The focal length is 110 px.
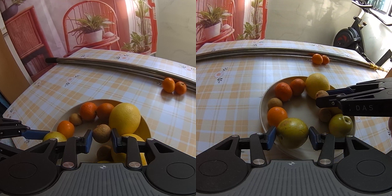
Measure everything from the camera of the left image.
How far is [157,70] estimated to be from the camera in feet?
0.95

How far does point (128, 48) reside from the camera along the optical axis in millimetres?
924

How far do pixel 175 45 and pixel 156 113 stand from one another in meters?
1.26

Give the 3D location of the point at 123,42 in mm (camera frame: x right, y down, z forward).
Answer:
(211, -479, 869)

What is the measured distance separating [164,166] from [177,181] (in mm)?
13

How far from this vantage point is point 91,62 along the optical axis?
42.0 cm

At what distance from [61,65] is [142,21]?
833mm

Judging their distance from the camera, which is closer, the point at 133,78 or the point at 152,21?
the point at 133,78

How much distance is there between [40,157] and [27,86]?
4.198 ft

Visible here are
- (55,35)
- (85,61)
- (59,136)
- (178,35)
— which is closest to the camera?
(59,136)

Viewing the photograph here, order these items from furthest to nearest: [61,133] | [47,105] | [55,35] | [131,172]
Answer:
[55,35] → [47,105] → [61,133] → [131,172]

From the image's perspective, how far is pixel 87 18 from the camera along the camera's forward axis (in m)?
0.63

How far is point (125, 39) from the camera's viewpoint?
2.822 ft

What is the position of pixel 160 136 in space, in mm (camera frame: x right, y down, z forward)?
(121, 74, 185)

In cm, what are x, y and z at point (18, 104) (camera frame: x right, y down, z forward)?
(-32.1, 2.2, 37.3)

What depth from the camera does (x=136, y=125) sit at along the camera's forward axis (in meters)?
0.17

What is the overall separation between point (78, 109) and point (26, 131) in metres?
0.13

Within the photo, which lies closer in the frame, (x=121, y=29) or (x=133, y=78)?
(x=133, y=78)

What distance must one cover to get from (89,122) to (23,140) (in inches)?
7.69

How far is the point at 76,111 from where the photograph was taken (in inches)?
9.83

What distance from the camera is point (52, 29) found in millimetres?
579

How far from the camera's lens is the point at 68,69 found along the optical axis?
1.528 feet
